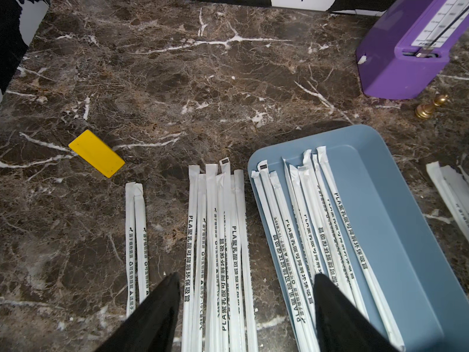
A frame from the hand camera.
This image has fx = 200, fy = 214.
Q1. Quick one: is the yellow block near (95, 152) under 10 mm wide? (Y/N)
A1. N

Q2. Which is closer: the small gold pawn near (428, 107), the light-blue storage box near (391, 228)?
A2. light-blue storage box

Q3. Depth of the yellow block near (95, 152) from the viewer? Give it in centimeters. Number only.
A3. 25.6

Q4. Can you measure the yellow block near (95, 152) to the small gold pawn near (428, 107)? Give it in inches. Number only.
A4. 19.4

